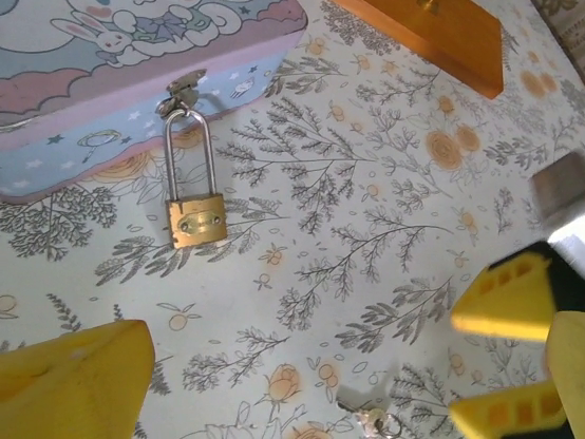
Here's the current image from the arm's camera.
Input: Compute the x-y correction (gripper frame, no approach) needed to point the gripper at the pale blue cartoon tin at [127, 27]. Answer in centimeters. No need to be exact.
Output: 10cm left, 6cm up
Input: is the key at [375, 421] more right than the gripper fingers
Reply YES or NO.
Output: YES
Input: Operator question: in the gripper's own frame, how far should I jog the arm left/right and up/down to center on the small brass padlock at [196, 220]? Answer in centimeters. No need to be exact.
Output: 8cm left, 4cm down
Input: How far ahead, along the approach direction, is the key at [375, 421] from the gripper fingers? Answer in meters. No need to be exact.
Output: about 0.08m
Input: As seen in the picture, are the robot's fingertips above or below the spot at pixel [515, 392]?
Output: above
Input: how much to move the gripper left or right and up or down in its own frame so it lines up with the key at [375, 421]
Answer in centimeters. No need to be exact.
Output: 2cm right, 15cm down
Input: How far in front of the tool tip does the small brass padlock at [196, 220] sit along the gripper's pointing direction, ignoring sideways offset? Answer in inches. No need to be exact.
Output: about 5in
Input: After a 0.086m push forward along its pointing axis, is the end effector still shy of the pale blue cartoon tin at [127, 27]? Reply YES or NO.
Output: YES
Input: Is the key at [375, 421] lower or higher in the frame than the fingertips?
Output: lower
